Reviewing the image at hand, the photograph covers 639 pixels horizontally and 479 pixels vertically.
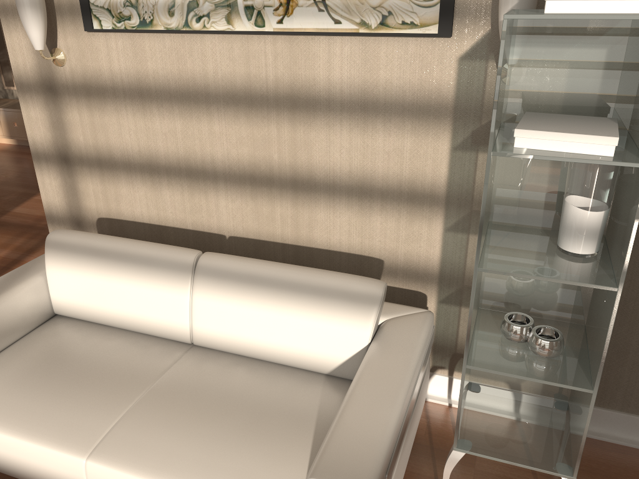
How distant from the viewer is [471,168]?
6.63ft

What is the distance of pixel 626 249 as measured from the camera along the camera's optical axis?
4.44ft

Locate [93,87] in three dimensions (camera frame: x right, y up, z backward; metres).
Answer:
(-1.00, 0.68, -2.46)

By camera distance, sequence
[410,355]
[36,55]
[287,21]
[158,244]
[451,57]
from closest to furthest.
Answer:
[410,355] < [451,57] < [287,21] < [158,244] < [36,55]

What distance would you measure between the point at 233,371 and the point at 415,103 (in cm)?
117

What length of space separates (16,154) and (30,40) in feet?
14.8

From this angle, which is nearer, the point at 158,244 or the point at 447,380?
the point at 158,244

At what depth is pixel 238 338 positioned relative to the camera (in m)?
2.06

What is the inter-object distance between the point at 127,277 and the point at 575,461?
1.69 m

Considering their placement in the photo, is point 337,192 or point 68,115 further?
point 68,115

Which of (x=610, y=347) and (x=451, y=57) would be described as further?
(x=610, y=347)

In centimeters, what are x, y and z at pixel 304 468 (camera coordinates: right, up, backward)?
(-4, -66, -160)

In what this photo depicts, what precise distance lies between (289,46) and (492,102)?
77 cm

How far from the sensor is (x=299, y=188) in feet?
7.55

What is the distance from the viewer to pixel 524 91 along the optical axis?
1.60 m

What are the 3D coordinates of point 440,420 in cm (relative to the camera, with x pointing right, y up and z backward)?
(51, -76, -232)

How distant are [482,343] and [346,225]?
2.61 ft

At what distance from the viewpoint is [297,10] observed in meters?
2.00

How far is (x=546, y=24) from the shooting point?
4.98 ft

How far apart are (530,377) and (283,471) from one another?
0.75 meters

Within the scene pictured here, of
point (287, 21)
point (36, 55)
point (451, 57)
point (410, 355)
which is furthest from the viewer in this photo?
point (36, 55)

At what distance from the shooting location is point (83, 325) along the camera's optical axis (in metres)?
2.29

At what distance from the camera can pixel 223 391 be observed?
190 cm
